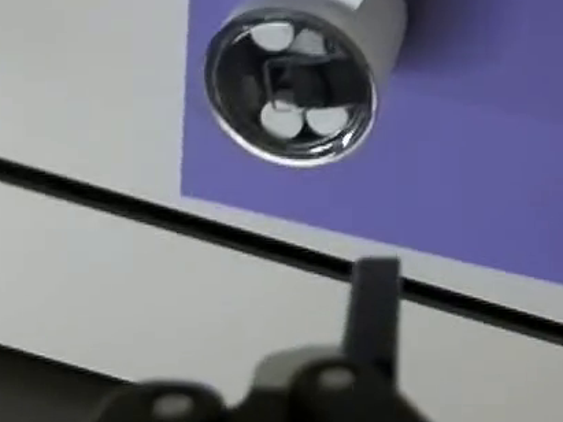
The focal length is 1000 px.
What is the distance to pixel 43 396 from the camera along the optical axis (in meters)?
0.774

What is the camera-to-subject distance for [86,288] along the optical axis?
73.5 cm

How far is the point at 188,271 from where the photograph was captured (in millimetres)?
702

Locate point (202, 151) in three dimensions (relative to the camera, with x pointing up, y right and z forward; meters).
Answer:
(0.037, -0.048, 0.639)

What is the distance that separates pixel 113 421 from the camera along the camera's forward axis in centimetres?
11.4

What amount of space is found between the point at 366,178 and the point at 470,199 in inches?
2.57

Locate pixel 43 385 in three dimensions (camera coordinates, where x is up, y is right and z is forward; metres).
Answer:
(-0.130, -0.174, 0.781)

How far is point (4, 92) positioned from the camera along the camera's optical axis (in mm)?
653

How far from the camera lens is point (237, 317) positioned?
2.344 feet

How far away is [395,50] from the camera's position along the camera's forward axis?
512mm

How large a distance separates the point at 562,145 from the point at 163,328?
0.323 metres

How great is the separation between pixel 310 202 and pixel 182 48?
4.85 inches

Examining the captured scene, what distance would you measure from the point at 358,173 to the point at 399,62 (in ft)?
0.271

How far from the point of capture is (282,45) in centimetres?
47.7

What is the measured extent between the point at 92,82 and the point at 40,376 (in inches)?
10.31

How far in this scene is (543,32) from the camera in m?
0.533

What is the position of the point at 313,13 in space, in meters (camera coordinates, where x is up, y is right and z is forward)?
(0.089, 0.015, 0.455)

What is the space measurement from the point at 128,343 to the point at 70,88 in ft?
0.689
